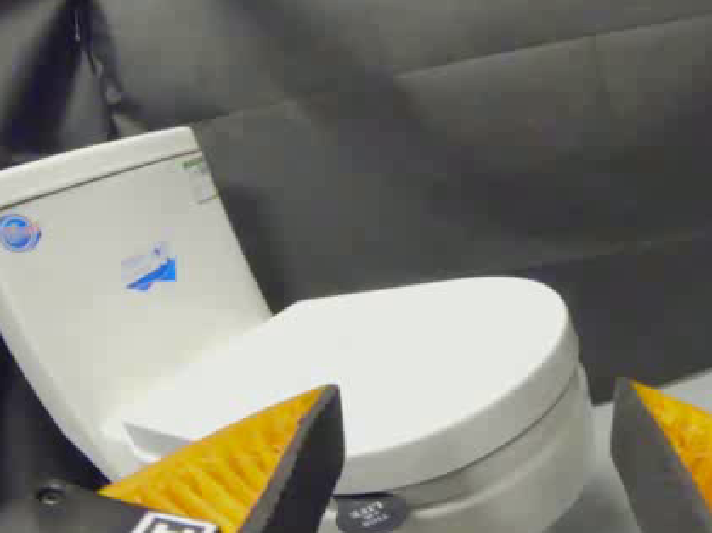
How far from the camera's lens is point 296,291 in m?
0.966

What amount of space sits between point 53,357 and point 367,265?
527mm

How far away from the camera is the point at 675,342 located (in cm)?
81.3

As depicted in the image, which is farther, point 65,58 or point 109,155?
point 65,58

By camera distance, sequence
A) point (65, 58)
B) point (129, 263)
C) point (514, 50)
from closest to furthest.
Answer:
point (129, 263)
point (514, 50)
point (65, 58)

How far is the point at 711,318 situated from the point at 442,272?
457 mm

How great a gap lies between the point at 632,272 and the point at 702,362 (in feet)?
0.839

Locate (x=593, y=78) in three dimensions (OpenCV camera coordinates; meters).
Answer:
(0.323, -0.295, 0.675)

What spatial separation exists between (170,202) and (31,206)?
19.8 centimetres

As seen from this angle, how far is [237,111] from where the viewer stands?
864 millimetres

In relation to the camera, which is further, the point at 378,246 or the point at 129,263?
the point at 378,246

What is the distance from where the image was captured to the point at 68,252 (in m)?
0.553

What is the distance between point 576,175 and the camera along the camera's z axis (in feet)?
2.431

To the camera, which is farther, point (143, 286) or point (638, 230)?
point (638, 230)

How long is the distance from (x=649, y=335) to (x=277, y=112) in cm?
73.1

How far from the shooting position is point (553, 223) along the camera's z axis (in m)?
0.783

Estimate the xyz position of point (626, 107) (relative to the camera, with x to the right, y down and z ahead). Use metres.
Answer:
(0.372, -0.250, 0.678)

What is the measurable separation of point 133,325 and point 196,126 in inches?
17.43

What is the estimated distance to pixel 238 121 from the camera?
86.9cm

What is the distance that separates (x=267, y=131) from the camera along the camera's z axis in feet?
2.833

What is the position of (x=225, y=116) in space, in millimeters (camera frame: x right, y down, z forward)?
(-224, -271, 872)

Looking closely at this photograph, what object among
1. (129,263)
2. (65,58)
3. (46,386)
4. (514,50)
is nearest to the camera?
(46,386)

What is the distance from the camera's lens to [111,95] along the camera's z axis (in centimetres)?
86.6
